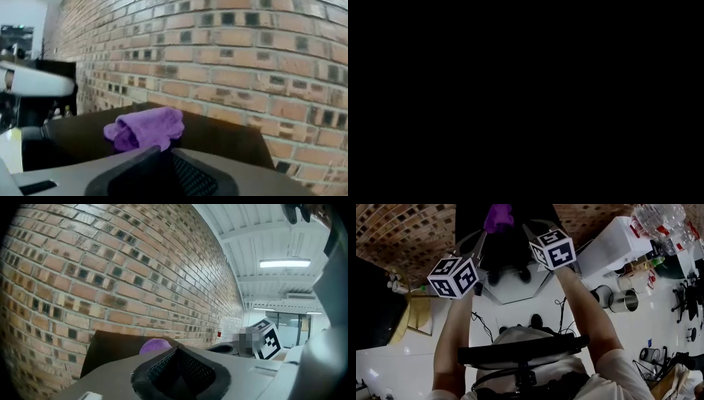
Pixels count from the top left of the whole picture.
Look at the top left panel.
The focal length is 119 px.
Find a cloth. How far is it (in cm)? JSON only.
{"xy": [146, 125], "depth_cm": 16.5}
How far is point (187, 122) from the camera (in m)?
0.308
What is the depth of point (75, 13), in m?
1.051
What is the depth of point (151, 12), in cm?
46.6
